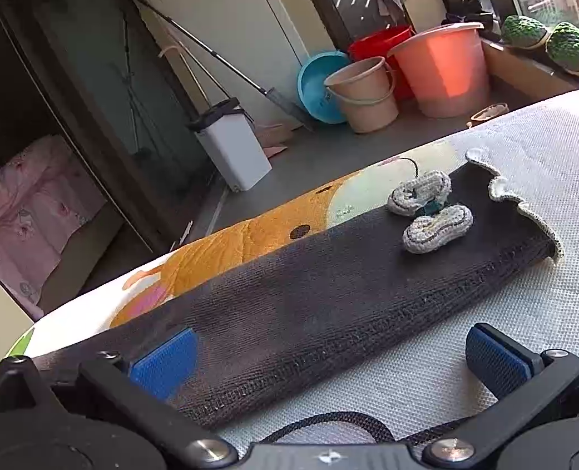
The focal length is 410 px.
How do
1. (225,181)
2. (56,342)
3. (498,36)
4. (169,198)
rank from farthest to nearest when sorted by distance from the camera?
(225,181)
(169,198)
(498,36)
(56,342)

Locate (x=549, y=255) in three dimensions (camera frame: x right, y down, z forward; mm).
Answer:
(104, 8, 143)

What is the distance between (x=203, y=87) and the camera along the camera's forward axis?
2095mm

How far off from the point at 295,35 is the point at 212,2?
47.1 centimetres

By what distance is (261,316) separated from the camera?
0.683 ft

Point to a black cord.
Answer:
(415,165)

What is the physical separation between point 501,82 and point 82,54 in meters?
1.788

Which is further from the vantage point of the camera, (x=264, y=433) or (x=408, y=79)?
(x=408, y=79)

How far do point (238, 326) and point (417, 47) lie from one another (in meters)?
1.465

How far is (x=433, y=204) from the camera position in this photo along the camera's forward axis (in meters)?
0.194

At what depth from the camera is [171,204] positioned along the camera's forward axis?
1.733m

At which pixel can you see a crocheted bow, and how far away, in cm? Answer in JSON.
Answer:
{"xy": [429, 211], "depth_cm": 19.4}

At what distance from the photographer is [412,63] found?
1.454 meters

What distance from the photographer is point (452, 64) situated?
53.44 inches

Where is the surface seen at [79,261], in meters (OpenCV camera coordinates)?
(-1.030, 0.130, 1.849)

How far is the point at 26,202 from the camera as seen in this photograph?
158.2 centimetres

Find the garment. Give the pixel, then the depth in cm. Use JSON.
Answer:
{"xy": [326, 292], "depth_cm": 19.8}

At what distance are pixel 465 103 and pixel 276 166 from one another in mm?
896

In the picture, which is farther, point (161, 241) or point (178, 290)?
point (161, 241)

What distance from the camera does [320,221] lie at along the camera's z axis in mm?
261
